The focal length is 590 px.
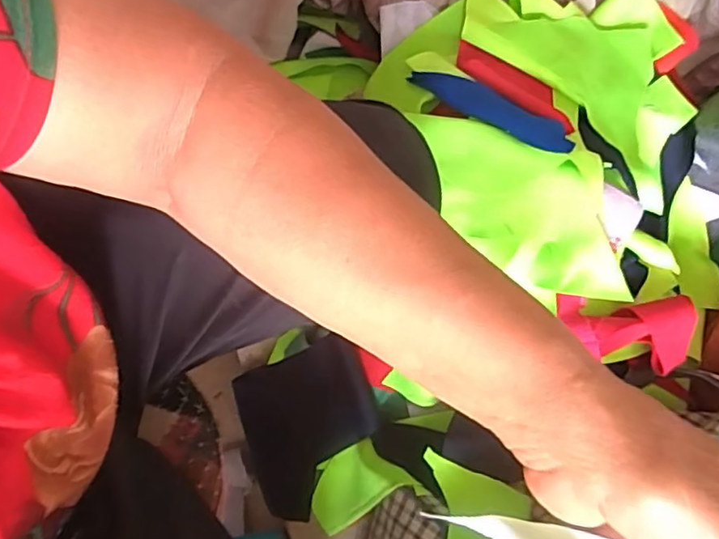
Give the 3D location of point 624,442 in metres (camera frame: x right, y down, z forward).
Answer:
(0.085, 0.056, 0.189)

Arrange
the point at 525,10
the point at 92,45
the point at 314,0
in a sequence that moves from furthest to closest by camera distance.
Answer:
the point at 314,0, the point at 525,10, the point at 92,45

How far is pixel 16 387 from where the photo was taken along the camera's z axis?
265 mm

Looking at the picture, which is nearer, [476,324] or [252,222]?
[476,324]

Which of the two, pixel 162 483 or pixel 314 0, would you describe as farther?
pixel 314 0

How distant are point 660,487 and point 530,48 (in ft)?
1.436

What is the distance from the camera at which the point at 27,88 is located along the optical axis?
0.643ft

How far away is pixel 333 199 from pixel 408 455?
1.516 ft

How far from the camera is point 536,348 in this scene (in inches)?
8.05

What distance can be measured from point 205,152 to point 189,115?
18 mm

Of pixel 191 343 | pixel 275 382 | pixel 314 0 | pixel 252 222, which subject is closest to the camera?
pixel 252 222

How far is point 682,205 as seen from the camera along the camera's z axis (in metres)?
0.634

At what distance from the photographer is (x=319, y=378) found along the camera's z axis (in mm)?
660

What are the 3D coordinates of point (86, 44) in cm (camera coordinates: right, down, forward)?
(-9.4, -7.8, 20.6)

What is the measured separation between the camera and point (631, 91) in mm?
585

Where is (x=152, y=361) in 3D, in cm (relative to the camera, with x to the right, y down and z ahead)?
(-13.0, 5.8, 37.6)

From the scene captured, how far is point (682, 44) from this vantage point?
1.933ft

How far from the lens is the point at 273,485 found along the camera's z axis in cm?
67.5

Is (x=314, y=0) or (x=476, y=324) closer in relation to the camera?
(x=476, y=324)

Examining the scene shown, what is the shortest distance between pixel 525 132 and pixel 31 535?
444 mm

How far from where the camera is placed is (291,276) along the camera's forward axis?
241 millimetres

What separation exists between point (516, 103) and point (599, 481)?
0.389m

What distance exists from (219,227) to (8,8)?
0.340 ft
